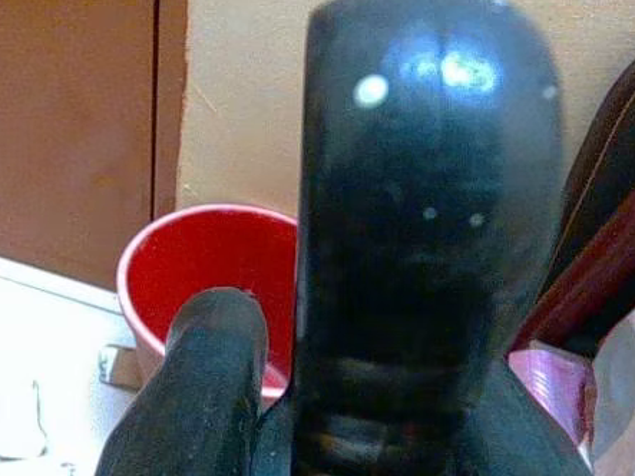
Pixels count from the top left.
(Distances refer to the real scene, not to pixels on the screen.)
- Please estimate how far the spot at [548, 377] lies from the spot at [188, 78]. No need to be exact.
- 51 cm
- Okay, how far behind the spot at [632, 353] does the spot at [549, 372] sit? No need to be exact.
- 9 cm
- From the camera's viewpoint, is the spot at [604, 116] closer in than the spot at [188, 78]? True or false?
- true
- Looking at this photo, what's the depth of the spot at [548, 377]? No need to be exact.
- 60 cm
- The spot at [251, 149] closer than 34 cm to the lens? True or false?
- false
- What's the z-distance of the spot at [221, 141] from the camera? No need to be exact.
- 72 cm
